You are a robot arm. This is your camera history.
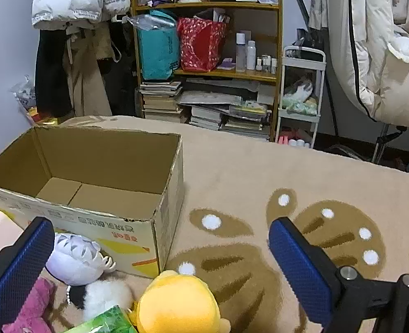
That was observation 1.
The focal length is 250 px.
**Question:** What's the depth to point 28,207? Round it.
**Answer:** About 0.22 m

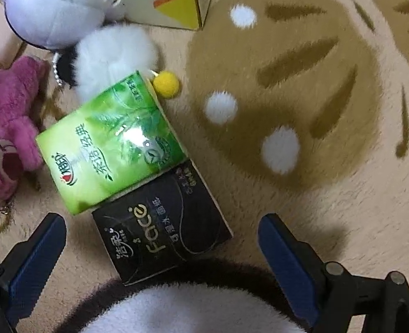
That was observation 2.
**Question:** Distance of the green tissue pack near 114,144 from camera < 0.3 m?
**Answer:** Yes

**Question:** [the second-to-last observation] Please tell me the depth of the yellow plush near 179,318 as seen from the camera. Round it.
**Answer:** About 0.20 m

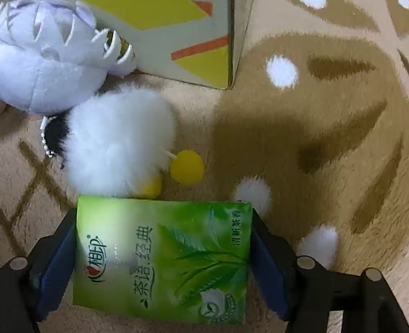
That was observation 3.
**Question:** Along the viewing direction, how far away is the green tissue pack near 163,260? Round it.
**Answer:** About 0.09 m

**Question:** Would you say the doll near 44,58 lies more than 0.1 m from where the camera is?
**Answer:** No

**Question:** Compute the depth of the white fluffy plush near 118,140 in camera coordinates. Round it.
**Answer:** About 0.10 m

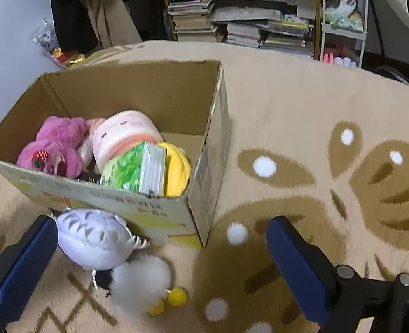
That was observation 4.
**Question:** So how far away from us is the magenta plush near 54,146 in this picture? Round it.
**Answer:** About 0.24 m

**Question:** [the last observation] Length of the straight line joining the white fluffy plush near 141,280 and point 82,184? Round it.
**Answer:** About 0.09 m

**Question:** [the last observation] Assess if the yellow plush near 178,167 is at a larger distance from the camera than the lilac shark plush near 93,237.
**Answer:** Yes

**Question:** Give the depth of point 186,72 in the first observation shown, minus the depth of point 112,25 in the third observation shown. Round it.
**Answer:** 1.02 m

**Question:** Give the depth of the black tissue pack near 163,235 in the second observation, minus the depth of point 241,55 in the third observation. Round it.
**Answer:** -0.02 m

